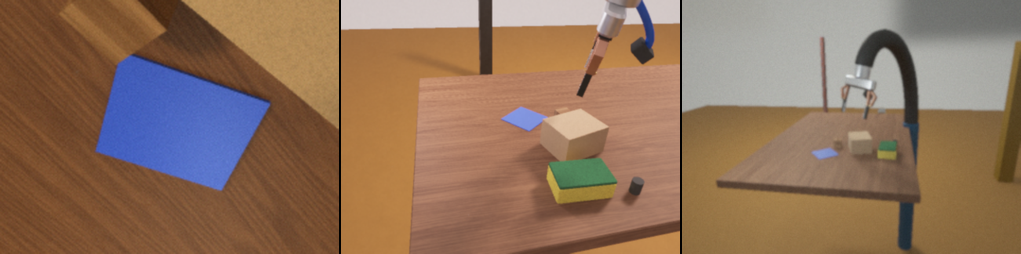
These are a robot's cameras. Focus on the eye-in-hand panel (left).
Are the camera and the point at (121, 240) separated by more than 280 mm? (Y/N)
Y.

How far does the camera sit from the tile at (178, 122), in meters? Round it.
Roughly 0.29 m.

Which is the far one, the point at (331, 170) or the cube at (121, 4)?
It would be the point at (331, 170).

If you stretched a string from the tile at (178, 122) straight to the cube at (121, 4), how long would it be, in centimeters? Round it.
Around 10 cm.

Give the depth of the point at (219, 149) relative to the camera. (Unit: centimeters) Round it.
Close to 30 cm.

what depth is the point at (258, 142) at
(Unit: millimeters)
Looks like 293 mm.

